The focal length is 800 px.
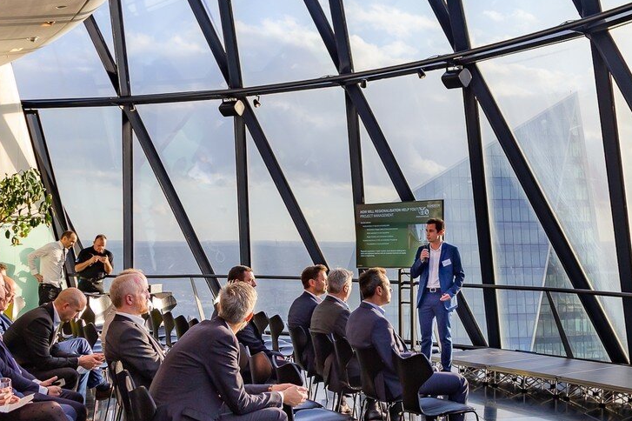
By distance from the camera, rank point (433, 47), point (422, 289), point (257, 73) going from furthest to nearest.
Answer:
point (257, 73), point (433, 47), point (422, 289)

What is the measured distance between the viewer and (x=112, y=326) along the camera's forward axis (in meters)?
4.47

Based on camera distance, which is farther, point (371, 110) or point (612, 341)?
point (371, 110)

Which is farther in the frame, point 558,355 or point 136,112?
point 136,112

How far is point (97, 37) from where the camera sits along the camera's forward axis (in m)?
12.7

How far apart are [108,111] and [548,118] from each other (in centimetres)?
753

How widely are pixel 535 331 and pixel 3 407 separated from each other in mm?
6029

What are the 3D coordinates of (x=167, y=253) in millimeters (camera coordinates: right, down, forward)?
(-2268, 661, 12907)

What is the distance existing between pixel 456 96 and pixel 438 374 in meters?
4.88

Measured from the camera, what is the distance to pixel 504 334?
30.0 feet

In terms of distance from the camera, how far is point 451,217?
959 centimetres

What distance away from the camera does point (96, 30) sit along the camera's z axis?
1267 centimetres

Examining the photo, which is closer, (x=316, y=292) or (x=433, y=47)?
(x=316, y=292)

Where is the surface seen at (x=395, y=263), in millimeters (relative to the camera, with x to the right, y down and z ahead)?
(923, 600, 9171)

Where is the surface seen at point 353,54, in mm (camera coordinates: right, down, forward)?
(484, -1985, 10194)

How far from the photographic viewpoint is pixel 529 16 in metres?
8.04

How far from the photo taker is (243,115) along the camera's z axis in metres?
11.6

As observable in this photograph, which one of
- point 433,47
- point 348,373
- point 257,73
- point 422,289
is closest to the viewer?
point 348,373

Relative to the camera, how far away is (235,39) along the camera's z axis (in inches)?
445

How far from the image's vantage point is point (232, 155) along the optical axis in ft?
39.8

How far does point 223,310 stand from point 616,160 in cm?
476

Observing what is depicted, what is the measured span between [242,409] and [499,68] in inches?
226

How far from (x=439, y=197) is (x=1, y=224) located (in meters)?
5.71
